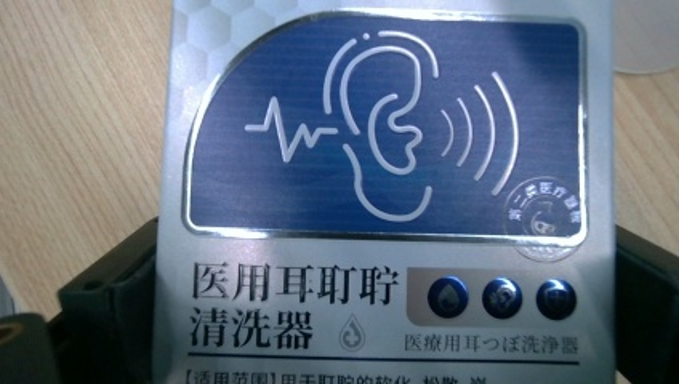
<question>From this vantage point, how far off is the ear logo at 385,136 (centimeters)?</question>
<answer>I'd say 6.6 cm.</answer>
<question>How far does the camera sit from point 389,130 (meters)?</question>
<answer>Roughly 0.066 m.</answer>
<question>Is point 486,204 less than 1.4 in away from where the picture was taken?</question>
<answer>no</answer>
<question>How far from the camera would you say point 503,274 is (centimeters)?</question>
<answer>6.4 cm from the camera.</answer>
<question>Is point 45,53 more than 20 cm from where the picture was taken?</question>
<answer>no</answer>
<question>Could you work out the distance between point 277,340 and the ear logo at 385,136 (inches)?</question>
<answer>I'd say 1.7 in.</answer>
